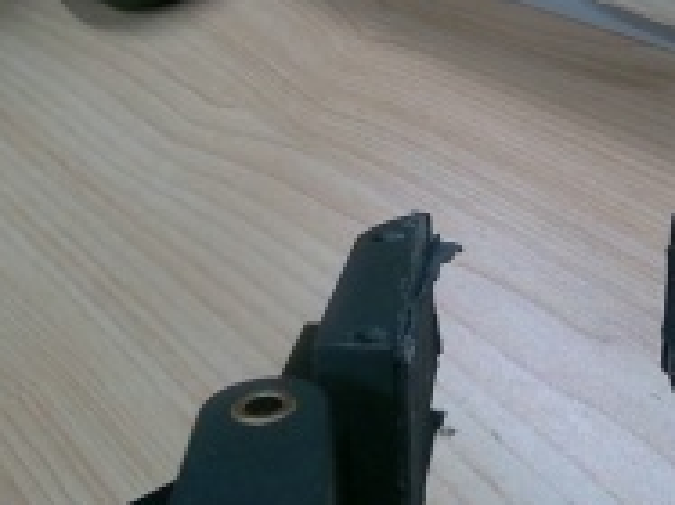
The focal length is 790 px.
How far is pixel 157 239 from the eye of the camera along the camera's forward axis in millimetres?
254

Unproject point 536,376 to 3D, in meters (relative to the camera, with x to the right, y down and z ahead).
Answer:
(0.047, 0.029, 0.179)

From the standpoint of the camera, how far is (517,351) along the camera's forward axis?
0.607 ft

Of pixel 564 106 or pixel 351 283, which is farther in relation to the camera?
pixel 564 106

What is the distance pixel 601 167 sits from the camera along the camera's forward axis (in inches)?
8.12

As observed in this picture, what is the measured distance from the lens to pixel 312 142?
0.25 meters

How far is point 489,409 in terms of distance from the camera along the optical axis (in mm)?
180

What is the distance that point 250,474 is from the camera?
0.209ft

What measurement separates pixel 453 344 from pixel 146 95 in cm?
16.4

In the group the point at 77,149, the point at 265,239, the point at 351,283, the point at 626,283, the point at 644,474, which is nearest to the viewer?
the point at 351,283

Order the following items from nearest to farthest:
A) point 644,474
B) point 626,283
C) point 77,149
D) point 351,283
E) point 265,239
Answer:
point 351,283 < point 644,474 < point 626,283 < point 265,239 < point 77,149

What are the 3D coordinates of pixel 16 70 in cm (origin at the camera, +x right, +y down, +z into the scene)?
(-12.5, -7.3, 34.2)

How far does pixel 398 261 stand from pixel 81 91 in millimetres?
255

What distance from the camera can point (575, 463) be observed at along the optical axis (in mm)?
164

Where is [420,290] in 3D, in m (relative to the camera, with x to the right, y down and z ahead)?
(0.009, 0.004, 0.087)

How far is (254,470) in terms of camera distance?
6.4 centimetres

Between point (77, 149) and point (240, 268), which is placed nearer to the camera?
point (240, 268)

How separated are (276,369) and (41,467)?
65 mm

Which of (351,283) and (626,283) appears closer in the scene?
(351,283)

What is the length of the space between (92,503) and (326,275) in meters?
0.08

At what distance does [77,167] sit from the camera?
0.949 ft

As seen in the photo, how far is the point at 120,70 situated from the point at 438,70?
13.0 centimetres

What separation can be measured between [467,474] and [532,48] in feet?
0.45
